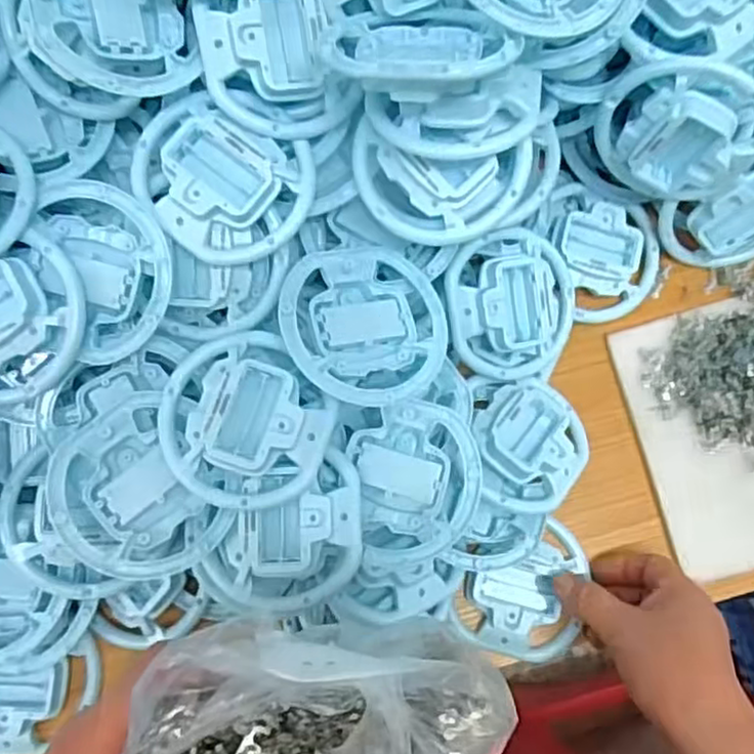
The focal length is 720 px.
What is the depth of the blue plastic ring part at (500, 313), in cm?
49.4
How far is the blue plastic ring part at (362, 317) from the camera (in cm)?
43.9
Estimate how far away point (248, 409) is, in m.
0.40
